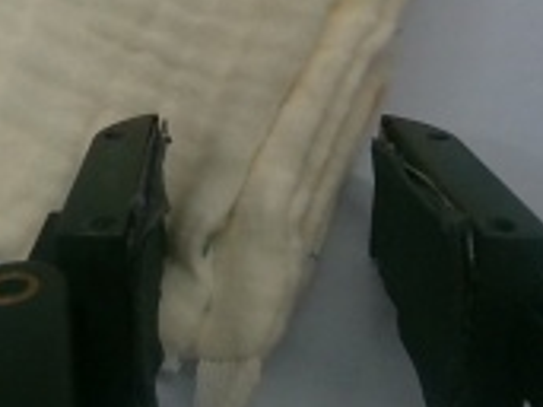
Query: Estimate depth: the point at <436, 265>. [millimetres] Roughly is fine. Format: JSON
Result: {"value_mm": 79}
Query: At what distance from the camera does the point at <128, 344> appear? [millimetres] Roughly is fine. Format: JSON
Result: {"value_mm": 75}
Query: Give an estimate of the distance between the point at <147, 96> and the point at <430, 335>. [millimetres] Roughly is fine. Format: JSON
Result: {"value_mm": 62}
Query: Please estimate how far the point at <436, 265> lies from the point at <7, 198>. [millimetres] Roughly is fine. Format: JSON
Result: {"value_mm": 66}
Query: I'd like the distance from the camera to the point at <293, 322>. [millimetres] Roughly is fine. Format: JSON
Result: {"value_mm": 101}
Query: the depth at the point at <430, 335>? [millimetres] Roughly is fine. Format: JSON
Result: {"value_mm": 83}
